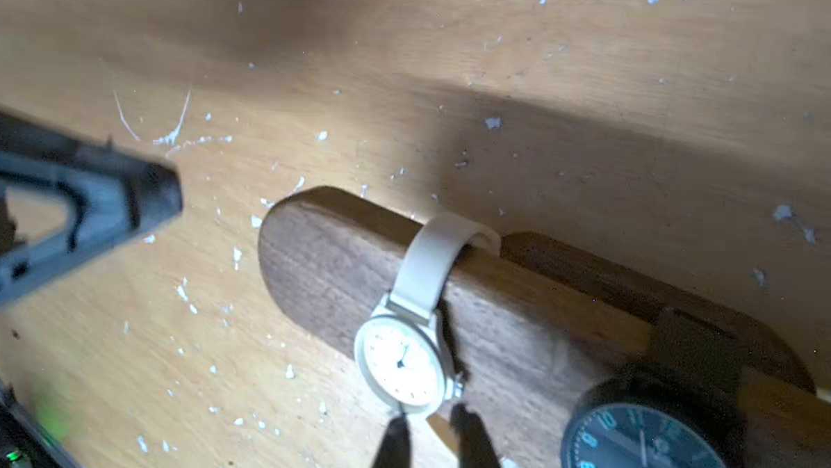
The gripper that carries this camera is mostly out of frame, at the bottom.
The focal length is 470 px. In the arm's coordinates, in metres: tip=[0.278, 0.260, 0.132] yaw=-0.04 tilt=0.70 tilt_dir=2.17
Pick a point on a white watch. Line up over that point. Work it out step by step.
White watch: at (402, 354)
Going straight down, the gripper lands at: (491, 378)
Offset right in the image: about -0.025 m
Offset up in the image: about 0.005 m
Image right, in the arm's axes = (cos(yaw), sin(yaw)) = (cos(-0.04), sin(-0.04)) = (0.999, -0.040)
Image up, in the arm's axes = (-sin(yaw), cos(yaw)) = (0.040, 0.999)
Move = offset right * image right + offset up * image up = -0.025 * (0.999, -0.040) + 0.005 * (0.040, 0.999) = (-0.025, 0.006) m
New position = tip + move = (0.278, 0.260) + (-0.025, 0.006) = (0.253, 0.266) m
Length of the move = sqrt((-0.025)^2 + 0.006^2) = 0.026 m
Lined up to begin with (within 0.02 m)? 0.026 >= 0.02, so no
